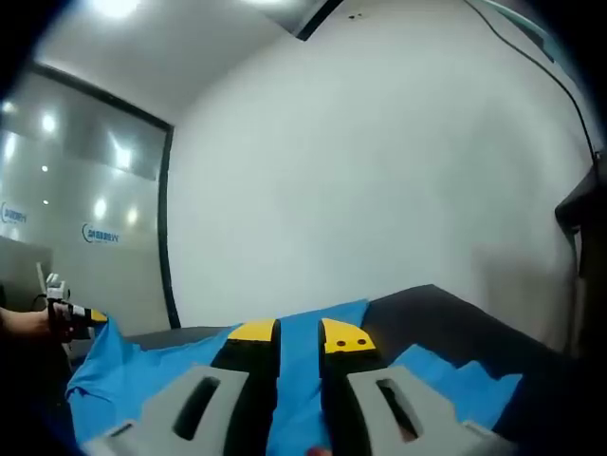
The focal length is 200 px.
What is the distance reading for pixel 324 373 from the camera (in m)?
0.062

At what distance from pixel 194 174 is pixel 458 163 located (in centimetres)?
126.5

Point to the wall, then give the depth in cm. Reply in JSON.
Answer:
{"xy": [379, 171], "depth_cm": 61.0}

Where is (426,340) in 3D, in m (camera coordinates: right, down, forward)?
(0.150, 0.136, 0.178)

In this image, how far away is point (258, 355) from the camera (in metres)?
0.068

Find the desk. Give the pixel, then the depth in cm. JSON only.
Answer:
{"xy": [446, 313], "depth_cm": 22.4}

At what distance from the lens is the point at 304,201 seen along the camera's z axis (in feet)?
2.338

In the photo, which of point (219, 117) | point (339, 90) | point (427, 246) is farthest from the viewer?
point (219, 117)

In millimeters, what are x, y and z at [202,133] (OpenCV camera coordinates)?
(-632, -597, 1073)

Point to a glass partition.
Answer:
(85, 209)

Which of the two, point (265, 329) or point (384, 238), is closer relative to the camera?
point (265, 329)

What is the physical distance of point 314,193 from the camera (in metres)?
0.700

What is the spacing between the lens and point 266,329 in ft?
0.304

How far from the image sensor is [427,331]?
0.664 feet

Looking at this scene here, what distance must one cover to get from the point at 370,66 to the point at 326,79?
21.9cm

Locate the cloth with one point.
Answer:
[151, 366]

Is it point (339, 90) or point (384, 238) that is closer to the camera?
point (384, 238)

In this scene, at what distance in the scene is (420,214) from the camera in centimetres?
54.2

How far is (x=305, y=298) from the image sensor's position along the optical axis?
26.21 inches

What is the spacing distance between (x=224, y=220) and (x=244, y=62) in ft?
3.937

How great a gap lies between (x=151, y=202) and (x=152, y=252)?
0.338 meters
